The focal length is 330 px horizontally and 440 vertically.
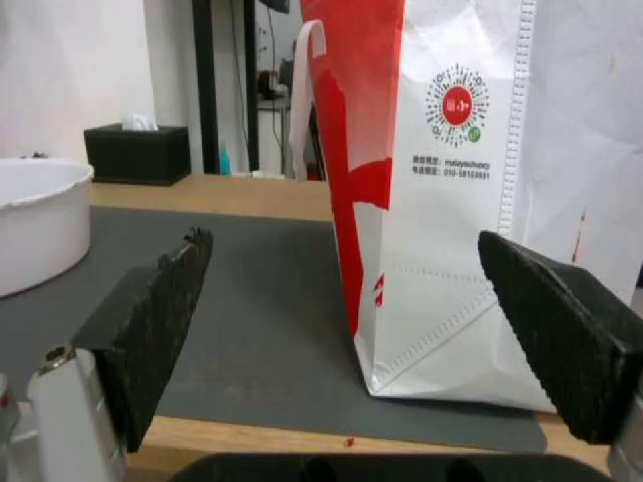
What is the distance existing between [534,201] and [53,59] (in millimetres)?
1095

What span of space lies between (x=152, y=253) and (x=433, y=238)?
16.85 inches

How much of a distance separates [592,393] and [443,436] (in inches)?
8.54

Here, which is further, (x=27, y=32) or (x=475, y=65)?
(x=27, y=32)

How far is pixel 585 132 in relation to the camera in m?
0.226

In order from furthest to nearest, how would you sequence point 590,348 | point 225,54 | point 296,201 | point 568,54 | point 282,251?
1. point 225,54
2. point 296,201
3. point 282,251
4. point 568,54
5. point 590,348

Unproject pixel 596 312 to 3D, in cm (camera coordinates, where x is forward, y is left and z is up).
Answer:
(7.8, -6.6, -1.4)

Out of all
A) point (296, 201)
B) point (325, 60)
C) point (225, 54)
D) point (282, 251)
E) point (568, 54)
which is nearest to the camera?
point (568, 54)

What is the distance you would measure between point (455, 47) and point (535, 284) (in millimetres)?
182

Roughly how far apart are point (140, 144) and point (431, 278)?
2.403ft

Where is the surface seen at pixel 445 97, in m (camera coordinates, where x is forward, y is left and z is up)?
(0.238, -0.089, 0.078)

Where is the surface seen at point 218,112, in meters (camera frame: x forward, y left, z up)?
(1.147, 0.370, 0.335)

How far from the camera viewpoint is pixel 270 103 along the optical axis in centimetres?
190.1

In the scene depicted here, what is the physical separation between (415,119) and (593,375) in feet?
0.624

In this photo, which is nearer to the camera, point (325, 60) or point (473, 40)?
point (473, 40)

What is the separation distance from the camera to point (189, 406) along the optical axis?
0.928 feet

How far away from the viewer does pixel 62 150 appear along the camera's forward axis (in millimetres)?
898

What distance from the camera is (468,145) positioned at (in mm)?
240

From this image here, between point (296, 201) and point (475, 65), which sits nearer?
point (475, 65)

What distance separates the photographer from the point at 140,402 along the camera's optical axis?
0.077m

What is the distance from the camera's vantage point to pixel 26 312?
1.235 feet

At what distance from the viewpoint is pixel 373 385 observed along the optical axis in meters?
0.292

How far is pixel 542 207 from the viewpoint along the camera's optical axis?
239 mm
